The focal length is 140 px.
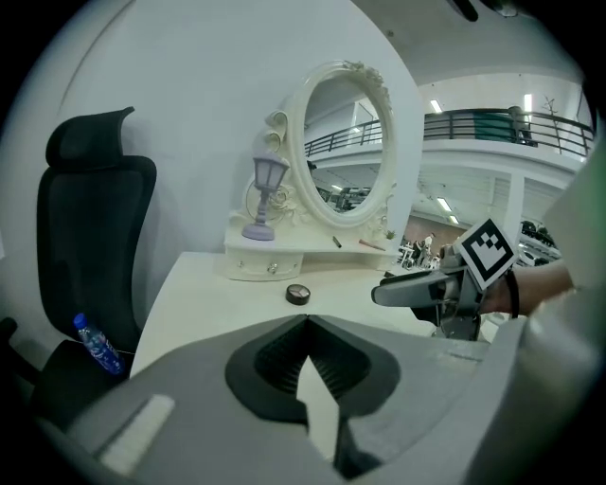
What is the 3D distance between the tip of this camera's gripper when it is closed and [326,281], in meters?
0.277

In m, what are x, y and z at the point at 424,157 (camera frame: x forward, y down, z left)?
(2.025, -1.660, -2.337)

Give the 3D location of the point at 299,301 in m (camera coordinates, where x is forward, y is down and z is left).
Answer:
(0.259, 0.111, 0.008)

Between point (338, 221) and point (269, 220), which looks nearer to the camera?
point (269, 220)

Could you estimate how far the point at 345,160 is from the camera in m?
3.886

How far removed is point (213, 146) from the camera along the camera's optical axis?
322 millimetres

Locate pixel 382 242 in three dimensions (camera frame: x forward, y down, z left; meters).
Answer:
(0.614, -0.001, -0.362)

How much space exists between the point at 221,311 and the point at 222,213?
30.3 centimetres

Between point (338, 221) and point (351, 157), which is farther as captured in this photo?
point (351, 157)

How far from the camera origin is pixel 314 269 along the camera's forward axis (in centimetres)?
44.0

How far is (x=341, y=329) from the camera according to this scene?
81 millimetres

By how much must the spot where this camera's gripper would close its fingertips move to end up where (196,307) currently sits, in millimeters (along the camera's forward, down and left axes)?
(72, 47, 176)

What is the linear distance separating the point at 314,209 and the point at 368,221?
300 millimetres

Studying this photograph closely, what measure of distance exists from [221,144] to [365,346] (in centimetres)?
50.9

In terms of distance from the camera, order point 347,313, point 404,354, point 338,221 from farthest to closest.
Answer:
point 338,221 > point 347,313 > point 404,354

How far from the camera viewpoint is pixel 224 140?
330 mm

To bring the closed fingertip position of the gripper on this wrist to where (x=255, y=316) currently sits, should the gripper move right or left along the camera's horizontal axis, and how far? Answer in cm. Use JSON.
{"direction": "left", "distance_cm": 8.6}

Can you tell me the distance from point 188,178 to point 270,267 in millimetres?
354

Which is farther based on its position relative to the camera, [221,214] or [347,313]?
[221,214]

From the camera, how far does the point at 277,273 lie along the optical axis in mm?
317

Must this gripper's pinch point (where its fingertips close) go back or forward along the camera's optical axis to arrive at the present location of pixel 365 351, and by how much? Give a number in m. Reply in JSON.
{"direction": "back", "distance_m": 0.055}

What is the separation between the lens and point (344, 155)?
387.9cm

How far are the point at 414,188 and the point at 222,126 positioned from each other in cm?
108.5

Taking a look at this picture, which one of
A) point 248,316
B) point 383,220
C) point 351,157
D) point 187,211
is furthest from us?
point 351,157

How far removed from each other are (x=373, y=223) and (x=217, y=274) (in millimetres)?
630

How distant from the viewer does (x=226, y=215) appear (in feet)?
1.311

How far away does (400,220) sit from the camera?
77.0cm
